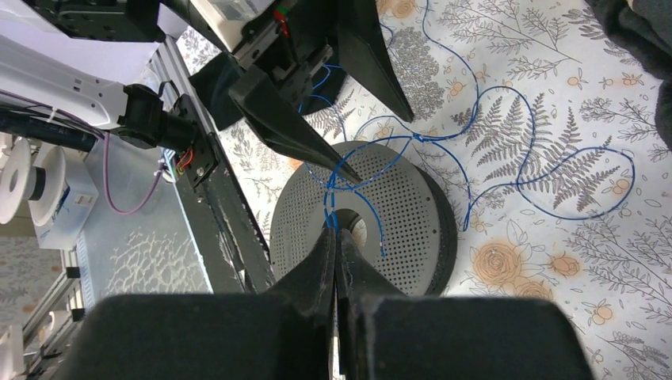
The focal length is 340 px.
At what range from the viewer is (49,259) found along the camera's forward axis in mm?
1965

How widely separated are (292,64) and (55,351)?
0.928 m

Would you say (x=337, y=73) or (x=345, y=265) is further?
(x=337, y=73)

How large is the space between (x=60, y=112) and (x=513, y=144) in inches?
36.66

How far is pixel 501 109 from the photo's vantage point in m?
0.354

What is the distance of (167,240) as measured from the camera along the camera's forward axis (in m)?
0.623

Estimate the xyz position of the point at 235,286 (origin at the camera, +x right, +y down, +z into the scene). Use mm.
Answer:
(-154, 137, 507)

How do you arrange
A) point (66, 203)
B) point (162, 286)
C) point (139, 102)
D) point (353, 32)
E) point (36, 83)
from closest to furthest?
point (353, 32), point (36, 83), point (139, 102), point (162, 286), point (66, 203)

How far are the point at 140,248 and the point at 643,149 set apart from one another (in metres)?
0.764

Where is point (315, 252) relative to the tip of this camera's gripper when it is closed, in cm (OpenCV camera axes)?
(-0.7, 0.1, -3.7)

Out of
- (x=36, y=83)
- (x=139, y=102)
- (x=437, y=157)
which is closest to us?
(x=437, y=157)

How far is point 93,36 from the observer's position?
0.829 feet

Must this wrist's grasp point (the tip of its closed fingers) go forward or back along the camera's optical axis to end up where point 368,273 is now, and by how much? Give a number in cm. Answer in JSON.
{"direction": "back", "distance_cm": 5.6}

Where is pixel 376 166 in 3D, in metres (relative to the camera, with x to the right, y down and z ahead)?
(0.037, -0.027, 0.345)

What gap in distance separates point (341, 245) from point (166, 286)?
0.590m

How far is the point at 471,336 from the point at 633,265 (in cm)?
33.8

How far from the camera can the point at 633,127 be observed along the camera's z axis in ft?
0.959

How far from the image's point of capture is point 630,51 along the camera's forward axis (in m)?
0.298

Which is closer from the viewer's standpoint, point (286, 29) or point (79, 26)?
point (286, 29)

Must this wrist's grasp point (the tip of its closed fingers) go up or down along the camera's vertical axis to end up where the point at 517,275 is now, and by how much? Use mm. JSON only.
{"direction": "down", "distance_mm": 58}

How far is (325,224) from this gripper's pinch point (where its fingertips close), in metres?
0.220

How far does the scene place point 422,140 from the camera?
39.3 centimetres

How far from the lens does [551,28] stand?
1.119ft

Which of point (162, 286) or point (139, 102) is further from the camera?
point (162, 286)

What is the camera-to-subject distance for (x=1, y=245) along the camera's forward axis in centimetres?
188.7

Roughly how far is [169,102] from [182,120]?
139mm

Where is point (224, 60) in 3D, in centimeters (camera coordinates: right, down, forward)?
(-20.1, -23.3, 59.6)
